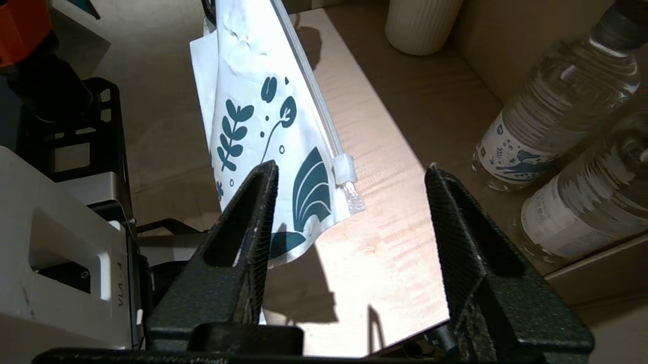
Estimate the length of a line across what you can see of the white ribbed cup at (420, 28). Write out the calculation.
True size ≈ 9.2 cm
Endpoints: (385, 28), (452, 28)
Size in pixels = 452 − 385 = 67 px
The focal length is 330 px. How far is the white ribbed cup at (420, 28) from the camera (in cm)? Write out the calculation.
Depth = focal length × true size / size in pixels = 330 × 9.2 / 67 = 45.3 cm
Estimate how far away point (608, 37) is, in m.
0.224
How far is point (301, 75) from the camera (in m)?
0.158
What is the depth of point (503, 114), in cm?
30.6
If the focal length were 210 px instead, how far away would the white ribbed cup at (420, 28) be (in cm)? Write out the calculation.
Depth = focal length × true size / size in pixels = 210 × 9.2 / 67 = 28.8 cm
